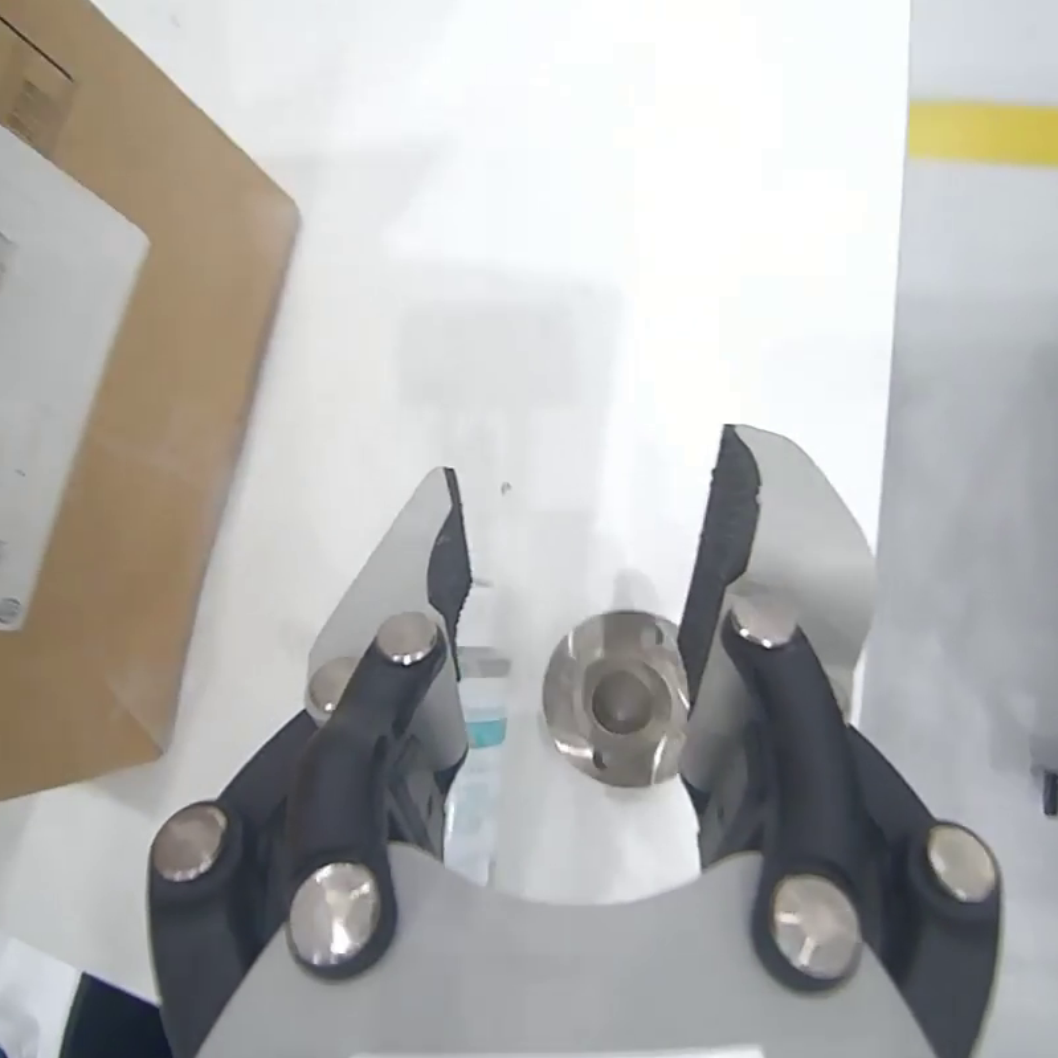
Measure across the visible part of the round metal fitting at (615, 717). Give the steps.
Real size ≈ 5.5 cm
Endpoints: (615, 611), (615, 785)
Size in the image = 785 - 611 = 174 px
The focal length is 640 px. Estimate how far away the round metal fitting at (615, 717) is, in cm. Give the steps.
Distance = focal length · real size / size in the image = 640 · 5.5 / 174 = 20.2 cm
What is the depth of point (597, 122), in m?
0.255
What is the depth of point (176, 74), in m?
0.307
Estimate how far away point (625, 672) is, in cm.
19.6
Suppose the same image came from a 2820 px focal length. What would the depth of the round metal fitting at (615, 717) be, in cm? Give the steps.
Distance = focal length · real size / size in the image = 2820 · 5.5 / 174 = 89.1 cm
